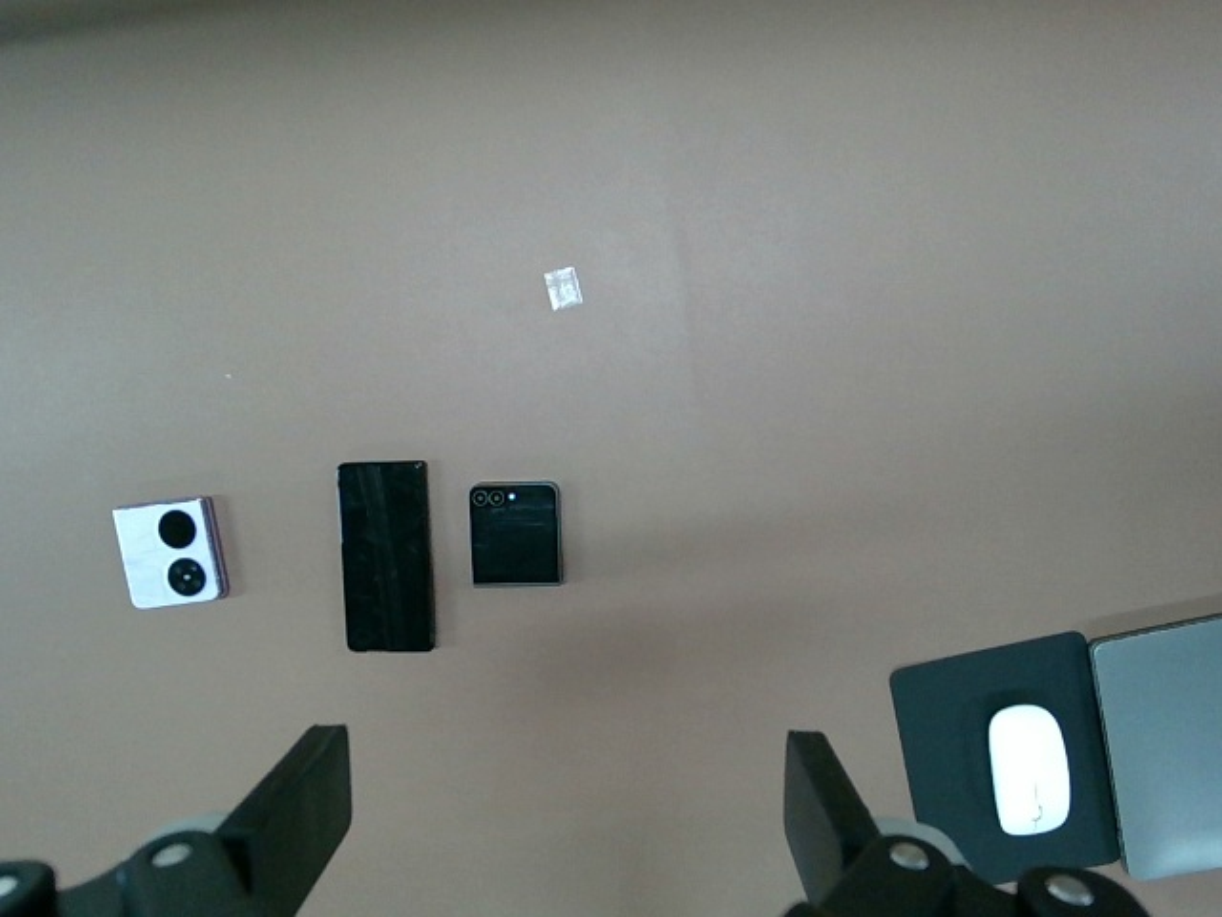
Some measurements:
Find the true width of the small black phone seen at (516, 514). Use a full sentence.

The small black phone seen at (516, 514) measures 0.072 metres across.

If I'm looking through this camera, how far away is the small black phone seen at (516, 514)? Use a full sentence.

The camera is separated from the small black phone seen at (516, 514) by 0.598 metres.

